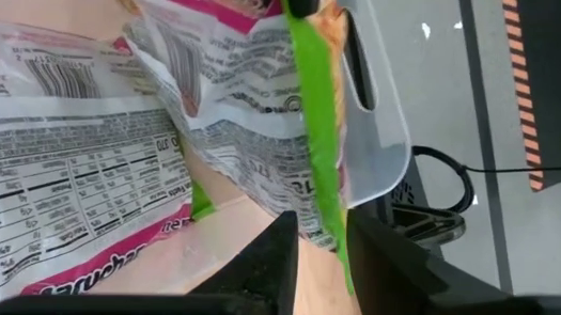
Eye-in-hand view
the surface at [559, 128] depth (cm) ... 159.0
viewer distance to the surface at [263, 225] (cm) ... 23.4
lens-to-surface at [375, 69] distance (cm) ... 18.1
